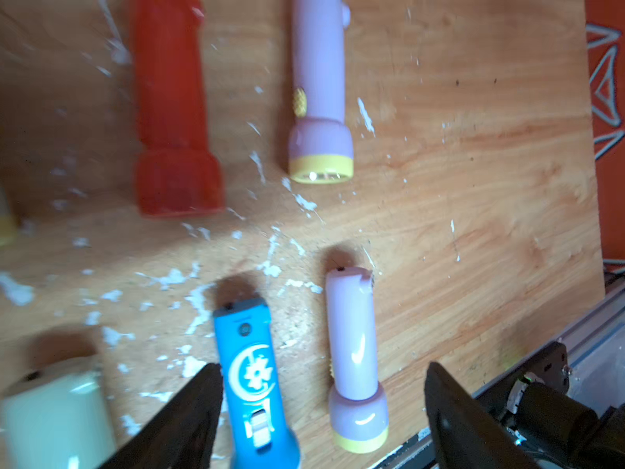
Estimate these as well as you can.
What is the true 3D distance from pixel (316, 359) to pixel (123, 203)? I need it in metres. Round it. Looks like 0.18 metres.
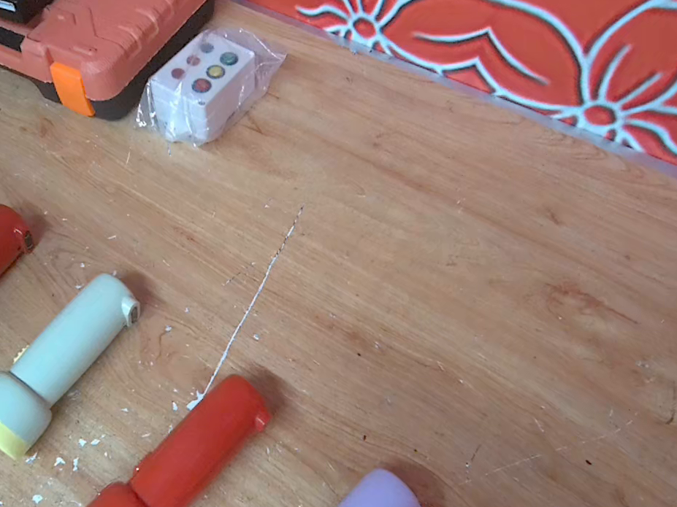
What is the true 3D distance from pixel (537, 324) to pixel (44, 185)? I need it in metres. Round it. Looks like 0.41 metres.
